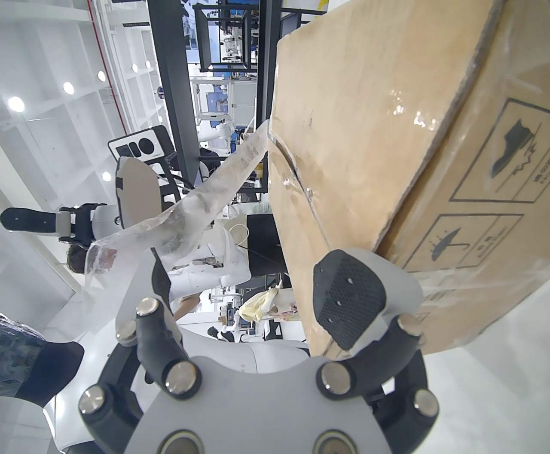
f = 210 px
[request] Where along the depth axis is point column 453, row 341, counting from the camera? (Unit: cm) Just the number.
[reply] 18.0
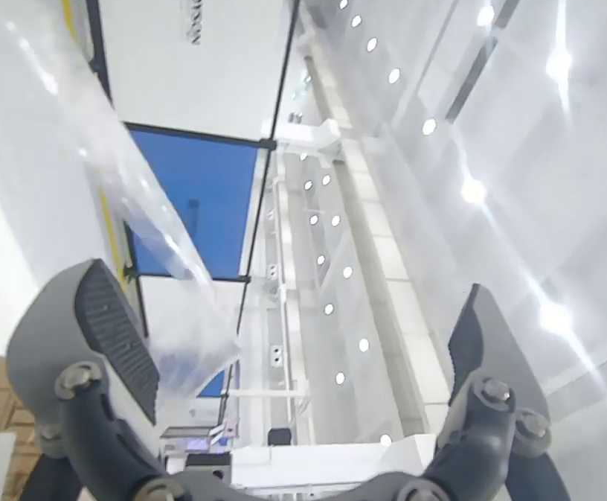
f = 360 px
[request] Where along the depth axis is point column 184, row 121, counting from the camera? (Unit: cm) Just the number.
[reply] 234.2
